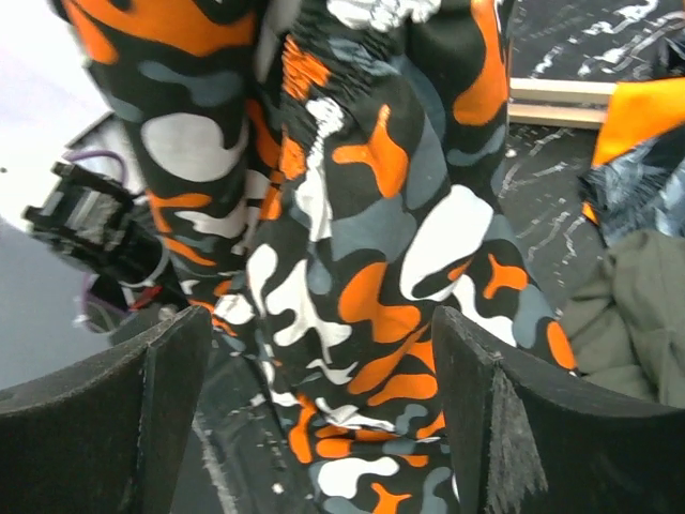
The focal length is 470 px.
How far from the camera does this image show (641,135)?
0.370m

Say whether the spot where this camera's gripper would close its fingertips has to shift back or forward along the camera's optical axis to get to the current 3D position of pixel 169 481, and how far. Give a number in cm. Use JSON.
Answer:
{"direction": "back", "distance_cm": 3.7}

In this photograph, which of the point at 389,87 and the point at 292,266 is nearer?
the point at 389,87

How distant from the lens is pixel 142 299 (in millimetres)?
504

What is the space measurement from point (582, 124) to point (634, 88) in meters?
0.052

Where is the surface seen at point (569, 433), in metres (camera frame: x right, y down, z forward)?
(0.030, 0.023, 0.061)

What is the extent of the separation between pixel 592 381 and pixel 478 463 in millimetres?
225

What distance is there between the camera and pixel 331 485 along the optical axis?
33.7 cm

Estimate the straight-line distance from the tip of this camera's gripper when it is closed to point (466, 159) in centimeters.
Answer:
7.6

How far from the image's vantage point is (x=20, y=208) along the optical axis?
38.6cm

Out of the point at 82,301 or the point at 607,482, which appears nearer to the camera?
the point at 607,482

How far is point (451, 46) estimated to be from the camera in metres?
0.132

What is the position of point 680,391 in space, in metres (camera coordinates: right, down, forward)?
(0.187, 0.074, 0.253)

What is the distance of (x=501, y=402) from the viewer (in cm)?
8.7

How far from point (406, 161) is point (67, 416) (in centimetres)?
11.2

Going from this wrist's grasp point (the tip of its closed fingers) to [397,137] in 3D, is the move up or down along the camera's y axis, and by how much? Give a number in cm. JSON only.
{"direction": "up", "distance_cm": 5.5}

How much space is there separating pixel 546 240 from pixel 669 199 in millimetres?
90

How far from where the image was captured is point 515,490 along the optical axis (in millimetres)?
80

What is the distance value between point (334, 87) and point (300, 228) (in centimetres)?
5.5

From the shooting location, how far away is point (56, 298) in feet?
1.859

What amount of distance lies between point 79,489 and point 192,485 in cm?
36.7

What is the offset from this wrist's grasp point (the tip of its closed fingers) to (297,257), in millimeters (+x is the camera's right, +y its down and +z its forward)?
(-10, -19, 31)

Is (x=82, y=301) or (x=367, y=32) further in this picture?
(x=82, y=301)

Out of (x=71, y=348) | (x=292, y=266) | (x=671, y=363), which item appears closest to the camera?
(x=292, y=266)

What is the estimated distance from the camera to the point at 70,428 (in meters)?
0.071

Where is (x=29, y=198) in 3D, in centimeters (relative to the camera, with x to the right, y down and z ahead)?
(-26.4, -4.9, 38.9)

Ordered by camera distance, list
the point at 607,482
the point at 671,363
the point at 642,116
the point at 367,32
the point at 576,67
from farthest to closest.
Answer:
the point at 576,67, the point at 642,116, the point at 671,363, the point at 367,32, the point at 607,482
